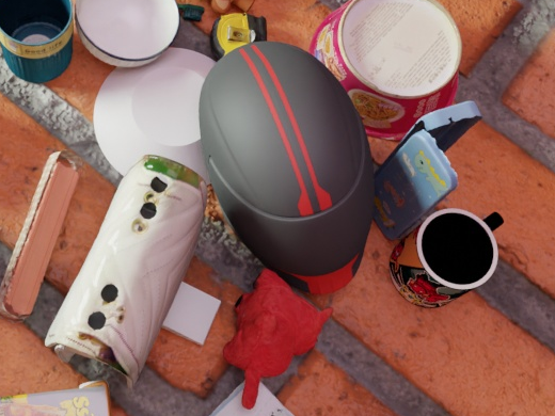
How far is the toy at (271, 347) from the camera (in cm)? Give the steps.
Opposite edges: (308, 301), (241, 404)
Physical size ~ 12.1 cm
Size in the image = sqrt((308 - 241)**2 + (404 - 301)**2) = 123 px
Focal length ~ 980 px
Depth = focal length * physical size / size in the image = 980 * 12.1 / 123 = 96.4 cm
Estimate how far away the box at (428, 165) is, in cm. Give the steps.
Opposite edges: (477, 106), (376, 224)
Physical size ~ 15.6 cm
Size in the image = sqrt((477 - 376)**2 + (224 - 106)**2) = 155 px
Depth = focal length * physical size / size in the image = 980 * 15.6 / 155 = 98.6 cm
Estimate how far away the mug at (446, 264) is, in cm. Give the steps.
Opposite edges: (389, 258), (497, 258)
Physical size ~ 11.1 cm
Size in the image = 497 - 389 = 108 px
Depth = focal length * physical size / size in the image = 980 * 11.1 / 108 = 100.7 cm
